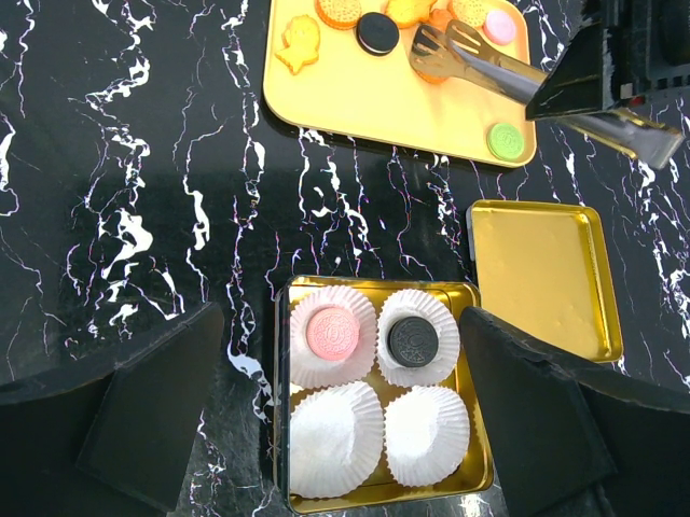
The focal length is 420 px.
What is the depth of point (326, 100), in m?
0.415
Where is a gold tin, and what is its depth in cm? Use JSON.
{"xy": [472, 476], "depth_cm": 34.8}
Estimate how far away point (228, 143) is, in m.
0.380
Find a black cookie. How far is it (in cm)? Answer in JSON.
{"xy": [413, 339], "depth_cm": 36.5}
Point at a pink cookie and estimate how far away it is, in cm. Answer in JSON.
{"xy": [331, 327], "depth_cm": 35.1}
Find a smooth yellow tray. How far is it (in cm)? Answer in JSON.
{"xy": [356, 94], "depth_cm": 42.8}
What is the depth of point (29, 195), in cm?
32.3
